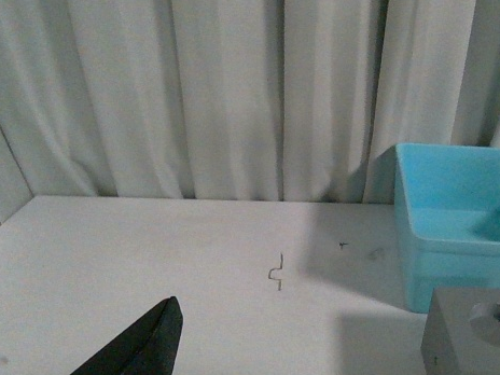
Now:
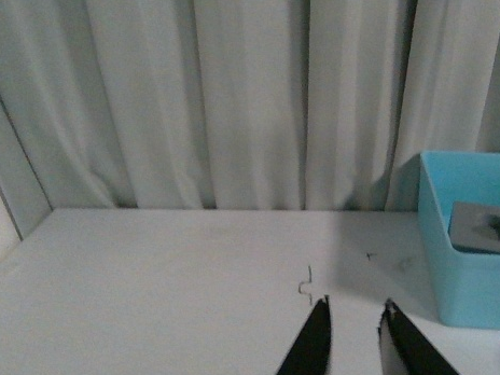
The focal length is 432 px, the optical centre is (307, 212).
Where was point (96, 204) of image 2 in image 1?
[77, 191]
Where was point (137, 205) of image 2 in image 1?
[117, 193]
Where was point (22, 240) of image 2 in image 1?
out of view
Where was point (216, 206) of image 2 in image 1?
[195, 195]
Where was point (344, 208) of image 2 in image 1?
[321, 199]
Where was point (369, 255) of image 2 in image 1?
[341, 245]
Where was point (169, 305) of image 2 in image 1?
[140, 288]
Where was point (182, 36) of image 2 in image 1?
[161, 27]
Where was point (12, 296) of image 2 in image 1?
out of view
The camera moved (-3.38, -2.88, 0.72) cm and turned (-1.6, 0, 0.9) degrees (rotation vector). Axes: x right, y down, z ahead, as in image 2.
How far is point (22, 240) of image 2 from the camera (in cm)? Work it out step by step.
In image 1: out of view, so can't triangulate
Depth by eye: about 58.6 cm
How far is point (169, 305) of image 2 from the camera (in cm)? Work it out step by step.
In image 1: (140, 288)
Lens distortion: small
Corrected for the turn = (140, 288) rotated by (1.6, 0, -0.9) degrees = (142, 278)
Disparity in x = 142 - 169 = -27 px
Pixels from centre = 142 - 307 = -165 px
Depth = (focal length * move right - pixels from centre * move ahead) / disparity = (432 * (-3.38) - (-165) * 0.72) / (-27) = (-1460.16 - (-118.8)) / (-27) = -1341.36 / (-27) = 49.7 cm
